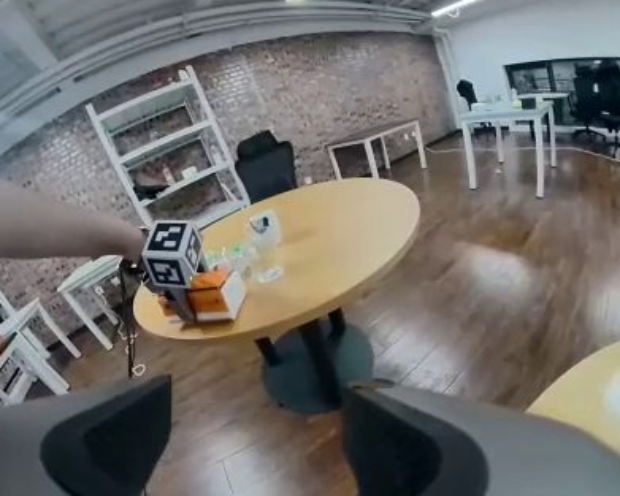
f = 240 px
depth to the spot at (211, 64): 8 feet
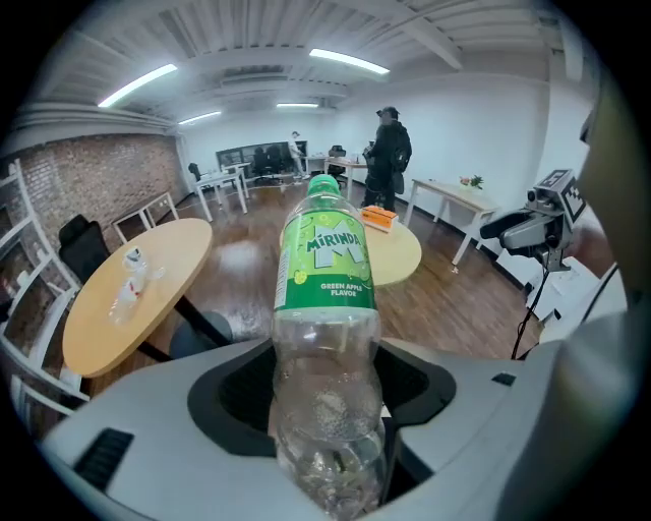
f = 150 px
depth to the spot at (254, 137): 14 feet
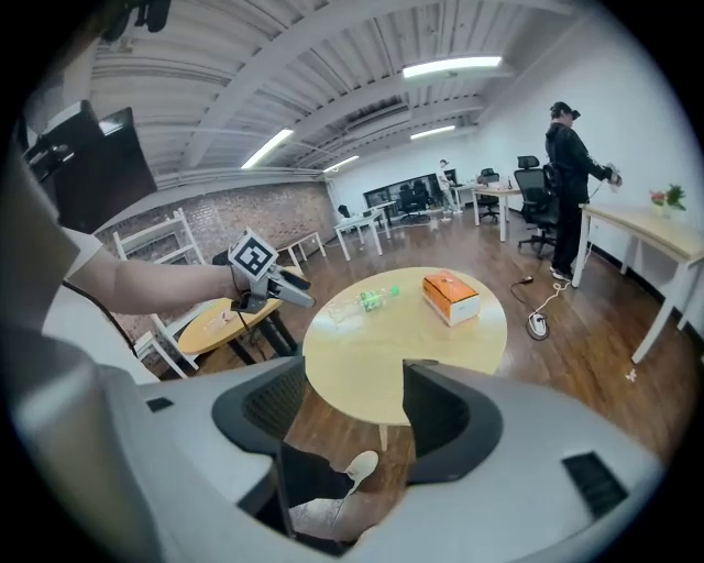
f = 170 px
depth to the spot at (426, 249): 9 feet
